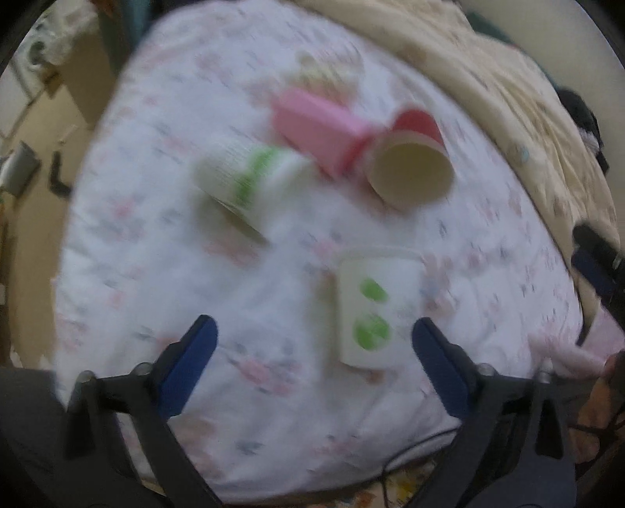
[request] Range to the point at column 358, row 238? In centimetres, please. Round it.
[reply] 23 centimetres
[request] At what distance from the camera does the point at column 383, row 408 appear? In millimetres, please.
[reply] 168 millimetres
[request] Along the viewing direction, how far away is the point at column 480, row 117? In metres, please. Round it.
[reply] 0.33 metres
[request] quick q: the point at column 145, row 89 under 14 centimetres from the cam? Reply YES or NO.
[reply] NO
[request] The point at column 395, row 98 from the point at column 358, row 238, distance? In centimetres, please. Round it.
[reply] 27 centimetres
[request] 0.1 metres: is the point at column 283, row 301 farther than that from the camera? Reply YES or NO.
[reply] YES
